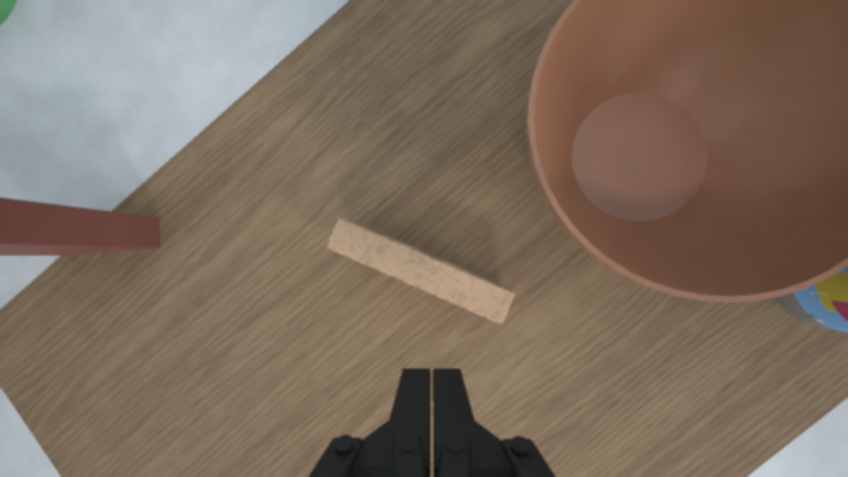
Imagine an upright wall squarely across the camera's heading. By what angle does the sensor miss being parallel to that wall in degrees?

85°.

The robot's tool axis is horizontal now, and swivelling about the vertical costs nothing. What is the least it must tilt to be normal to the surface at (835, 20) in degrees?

15°.

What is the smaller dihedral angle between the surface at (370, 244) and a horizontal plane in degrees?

0°.

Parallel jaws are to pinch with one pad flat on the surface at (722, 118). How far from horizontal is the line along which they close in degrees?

45°.

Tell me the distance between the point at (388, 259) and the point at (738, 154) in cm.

21.3 cm.

